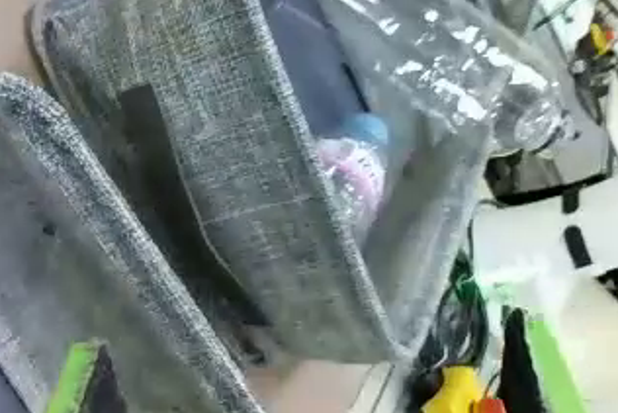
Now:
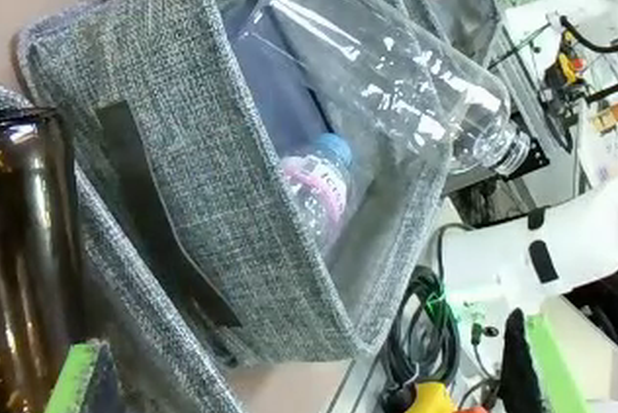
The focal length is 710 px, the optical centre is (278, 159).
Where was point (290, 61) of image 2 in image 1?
[325, 35]
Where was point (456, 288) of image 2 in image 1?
[486, 268]
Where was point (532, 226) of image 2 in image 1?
[567, 209]
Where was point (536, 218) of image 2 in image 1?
[571, 200]
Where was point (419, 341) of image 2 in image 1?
[447, 323]
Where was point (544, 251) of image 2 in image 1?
[579, 236]
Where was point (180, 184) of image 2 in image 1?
[209, 176]
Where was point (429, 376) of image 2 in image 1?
[457, 360]
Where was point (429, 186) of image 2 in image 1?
[468, 171]
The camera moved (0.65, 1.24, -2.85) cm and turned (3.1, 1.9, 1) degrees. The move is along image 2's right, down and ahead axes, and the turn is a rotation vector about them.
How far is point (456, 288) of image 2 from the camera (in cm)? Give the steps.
Same point in image 1: (486, 268)
Lens distortion: too large to triangulate
Depth ≈ 91.1 cm
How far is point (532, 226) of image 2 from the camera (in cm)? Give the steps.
Same point in image 1: (567, 209)
Lens distortion: too large to triangulate
Depth ≈ 88.2 cm
